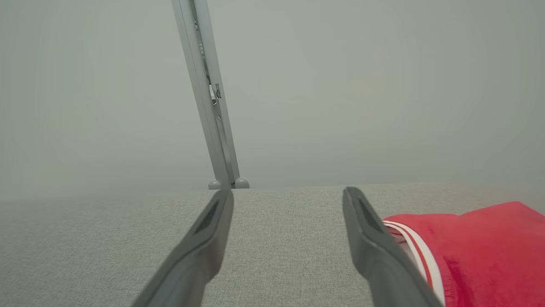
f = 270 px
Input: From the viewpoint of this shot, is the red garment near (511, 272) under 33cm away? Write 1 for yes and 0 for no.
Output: 1
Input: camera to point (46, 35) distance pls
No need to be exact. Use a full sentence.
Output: Point (46, 35) has a depth from the camera of 70cm.
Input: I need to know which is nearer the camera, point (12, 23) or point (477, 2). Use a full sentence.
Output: Out of point (12, 23) and point (477, 2), closest to the camera is point (477, 2).
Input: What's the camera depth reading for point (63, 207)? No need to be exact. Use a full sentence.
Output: Measured from the camera, point (63, 207) is 48cm away.
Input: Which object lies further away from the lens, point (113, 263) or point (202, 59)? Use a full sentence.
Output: In this photo, of point (113, 263) and point (202, 59), the more distant one is point (202, 59).
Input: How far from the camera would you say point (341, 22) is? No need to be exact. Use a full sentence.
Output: Point (341, 22) is at a depth of 59cm.
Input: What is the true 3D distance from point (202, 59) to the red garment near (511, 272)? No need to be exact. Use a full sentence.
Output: A straight line from point (202, 59) to the red garment near (511, 272) would be 68cm long.
